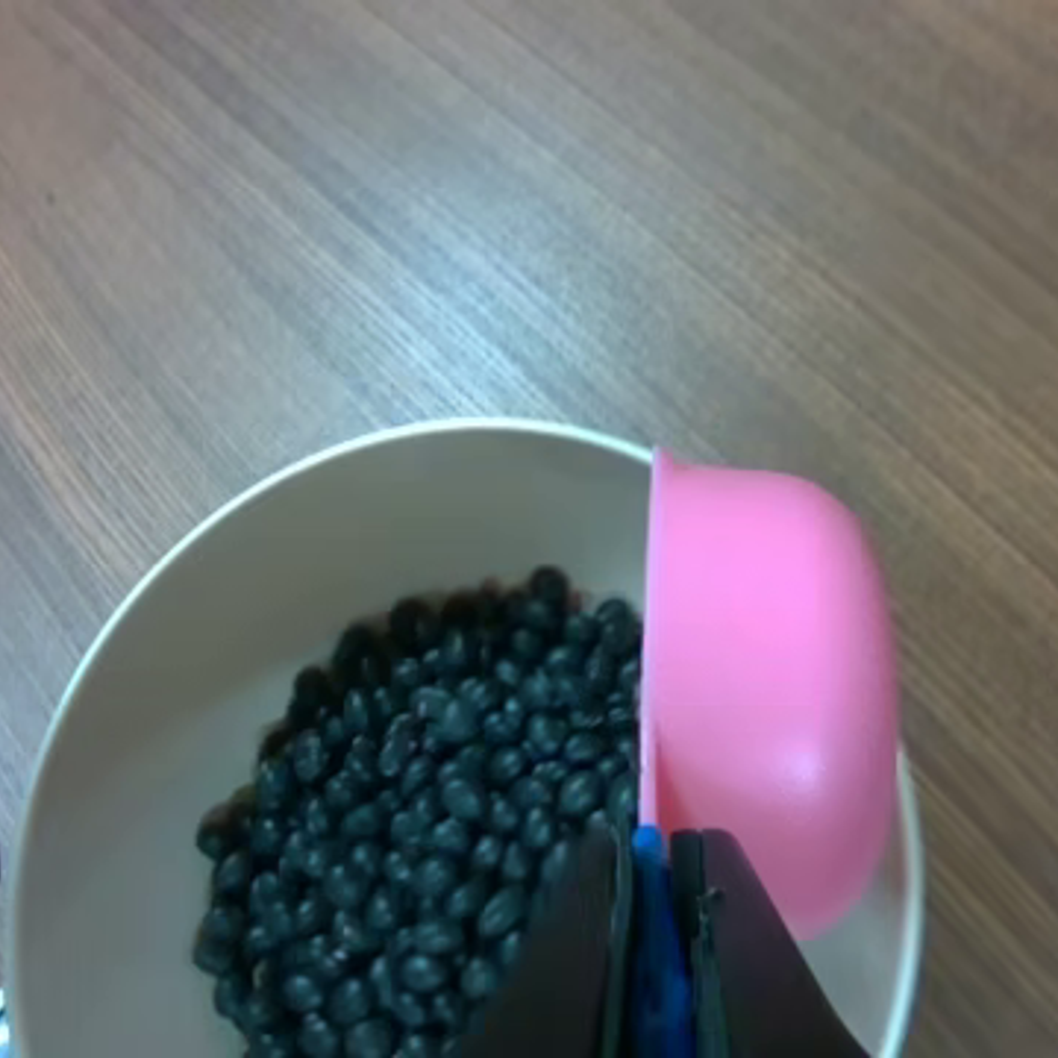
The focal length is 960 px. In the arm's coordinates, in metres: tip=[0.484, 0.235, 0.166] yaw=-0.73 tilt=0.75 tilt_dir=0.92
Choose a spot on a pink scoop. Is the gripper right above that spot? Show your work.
Pink scoop: pixel (768, 680)
Spot straight below the gripper: (661, 876)
Gap right in the image ≈ 0.012 m
Gap up in the image ≈ 0.023 m
Image right, in the arm's axes = (cos(yaw), sin(yaw)) = (cos(-0.73), sin(-0.73)) = (0.745, -0.667)
Image up, in the arm's axes = (-sin(yaw), cos(yaw)) = (0.667, 0.745)
Move = gap right * image right + gap up * image up = 0.012 * (0.745, -0.667) + 0.023 * (0.667, 0.745) = (0.024, 0.009) m
Target = tip + move = (0.484, 0.235) + (0.024, 0.009) = (0.508, 0.244) m
Distance to move = sqrt(0.024^2 + 0.009^2) = 0.026 m
Lined up (within 0.02 m)? 0.026 >= 0.02, so no
